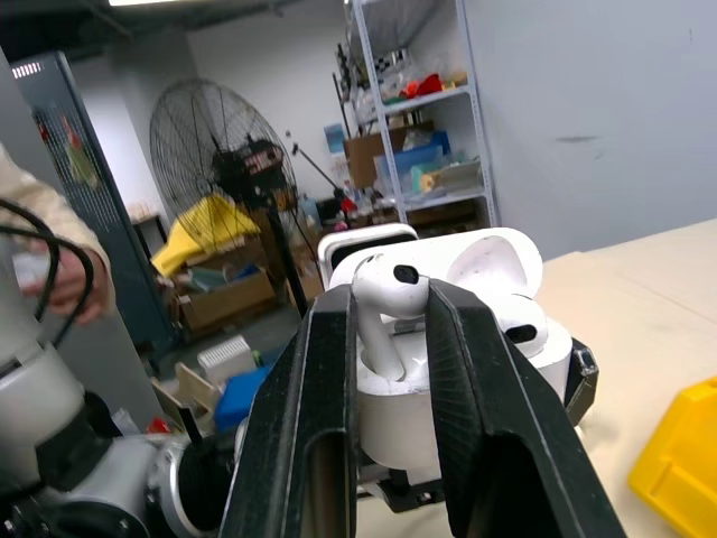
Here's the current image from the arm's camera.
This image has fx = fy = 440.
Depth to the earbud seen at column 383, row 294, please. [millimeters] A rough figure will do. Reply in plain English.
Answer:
From the lens, the earbud seen at column 383, row 294 is about 90 mm away.
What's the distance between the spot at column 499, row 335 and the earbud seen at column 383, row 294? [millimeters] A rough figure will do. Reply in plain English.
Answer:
The real-world distance between the spot at column 499, row 335 and the earbud seen at column 383, row 294 is approximately 27 mm.
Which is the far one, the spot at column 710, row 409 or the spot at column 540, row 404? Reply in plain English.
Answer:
Of the pair the spot at column 710, row 409 and the spot at column 540, row 404, the one farther out is the spot at column 710, row 409.
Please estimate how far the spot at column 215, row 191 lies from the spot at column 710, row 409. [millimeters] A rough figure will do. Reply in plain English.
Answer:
In the real scene, the spot at column 215, row 191 and the spot at column 710, row 409 are separated by 1293 mm, point to point.
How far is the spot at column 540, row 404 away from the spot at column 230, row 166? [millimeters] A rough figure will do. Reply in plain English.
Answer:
The vector from the spot at column 540, row 404 to the spot at column 230, row 166 has a length of 1321 mm.
